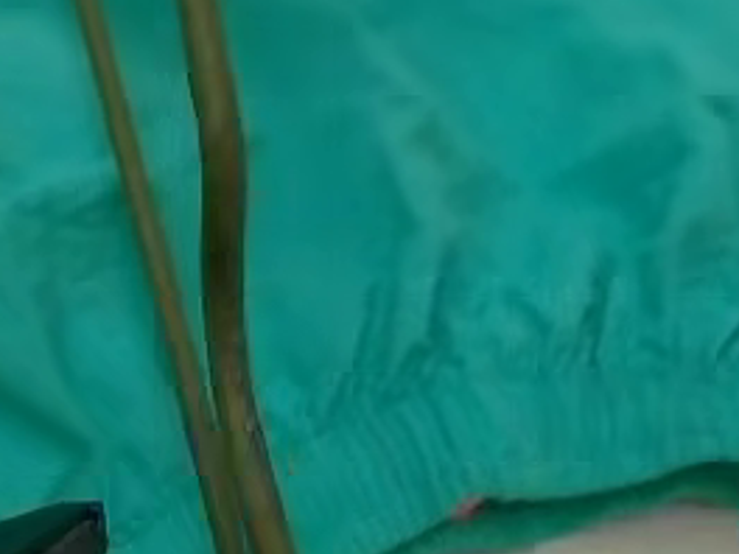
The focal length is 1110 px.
camera distance: the spot at (407, 538) less than the spot at (659, 104)?
Yes.
Tell me the distance from the viewpoint to the spot at (359, 146). (in centimetres) Roughly is fine. Leave out the unit.
23
i need the depth for the spot at (340, 149)
(in centimetres) Roughly is fine. Leave out the unit.
23
Less than 10 centimeters from the camera: is that where the spot at (432, 479) is?
No.
Using depth, how far is the spot at (23, 18) from the spot at (407, 538) (centimetres)? Roughly is fine. Leave out the unit.
13
